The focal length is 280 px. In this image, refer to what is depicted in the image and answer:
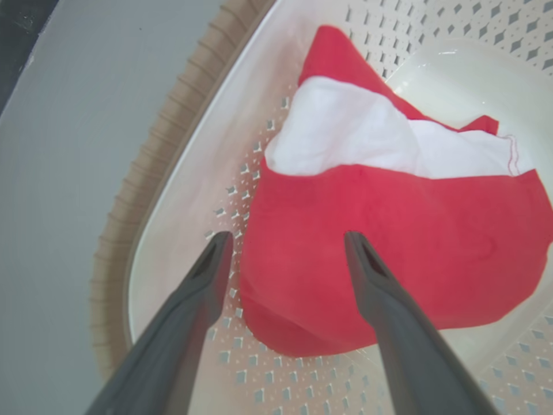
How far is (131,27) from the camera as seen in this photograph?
0.308 metres

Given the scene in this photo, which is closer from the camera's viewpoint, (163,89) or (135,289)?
(135,289)

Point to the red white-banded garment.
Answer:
(387, 248)

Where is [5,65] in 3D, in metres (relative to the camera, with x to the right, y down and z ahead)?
(-0.309, -0.161, 0.316)

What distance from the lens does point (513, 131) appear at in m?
0.192

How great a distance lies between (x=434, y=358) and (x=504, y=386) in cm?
17.1

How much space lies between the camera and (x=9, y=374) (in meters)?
0.339

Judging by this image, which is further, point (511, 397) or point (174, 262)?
point (511, 397)

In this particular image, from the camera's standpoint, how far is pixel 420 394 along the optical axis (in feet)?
0.180

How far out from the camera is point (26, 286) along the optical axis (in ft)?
1.096

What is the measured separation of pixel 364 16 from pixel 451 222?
127 millimetres

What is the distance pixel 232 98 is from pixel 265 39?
1.05 inches

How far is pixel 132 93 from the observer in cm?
30.5

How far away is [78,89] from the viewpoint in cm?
32.4

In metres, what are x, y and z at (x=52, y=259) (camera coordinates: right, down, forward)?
(-0.252, 0.058, 0.325)

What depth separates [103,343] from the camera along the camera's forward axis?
109 mm

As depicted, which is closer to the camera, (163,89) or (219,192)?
(219,192)

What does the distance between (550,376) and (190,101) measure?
232 mm
